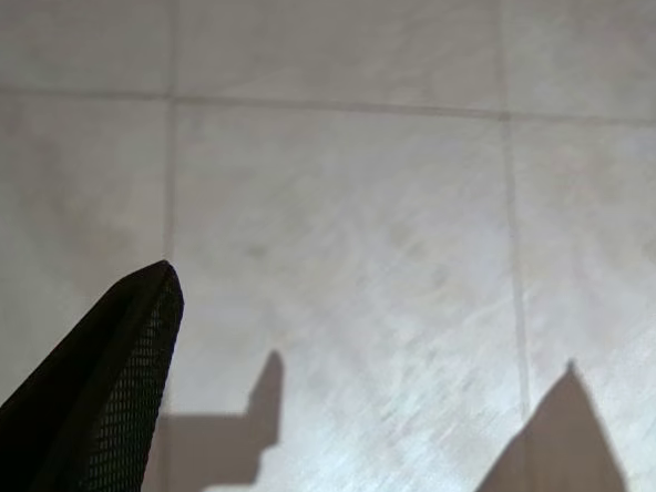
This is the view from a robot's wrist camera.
**Question:** How far into the scene is the spot at pixel <542, 482>, counting from the camera? Tell me briefly.
**Answer:** 60.5 centimeters, roughly.

**Question:** Say the depth of the spot at pixel <543, 247>. Tell me briefly.
**Answer:** Maybe 65.8 centimeters.

**Question:** Judge whether the spot at pixel <399, 241> lies more than 140 centimeters away from the camera.
**Answer:** No

**Question:** Camera-to-spot at pixel <211, 85> range? Tell me briefly.
**Answer:** 65.8 centimeters, roughly.

**Question:** Report the depth value at the spot at pixel <481, 462>. Answer in a sentence.
**Answer:** That's 61.3 centimeters.

